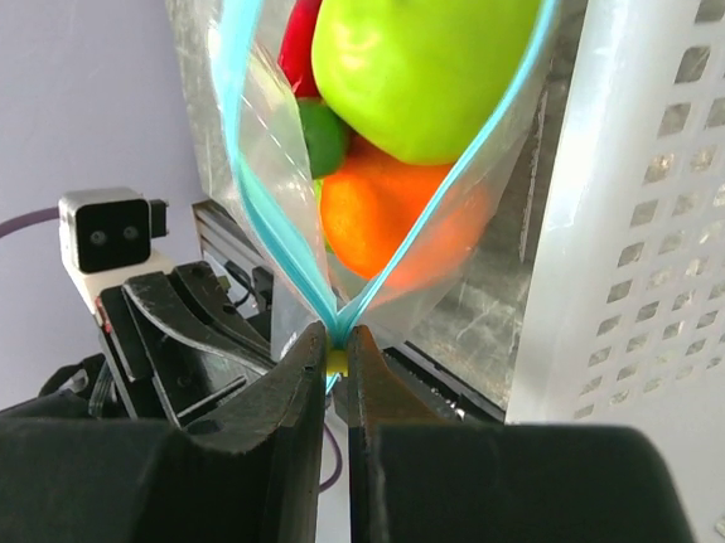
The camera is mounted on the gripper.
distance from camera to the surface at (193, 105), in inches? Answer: Its depth is about 23.0 in.
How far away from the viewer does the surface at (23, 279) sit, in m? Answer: It's roughly 0.596 m from the lens.
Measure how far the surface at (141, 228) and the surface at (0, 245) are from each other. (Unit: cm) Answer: Best guess: 41.0 cm.
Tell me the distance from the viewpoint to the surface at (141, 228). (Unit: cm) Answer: 28.3 cm.
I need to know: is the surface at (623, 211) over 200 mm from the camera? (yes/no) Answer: No
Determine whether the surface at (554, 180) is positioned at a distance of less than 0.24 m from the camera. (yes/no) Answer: Yes
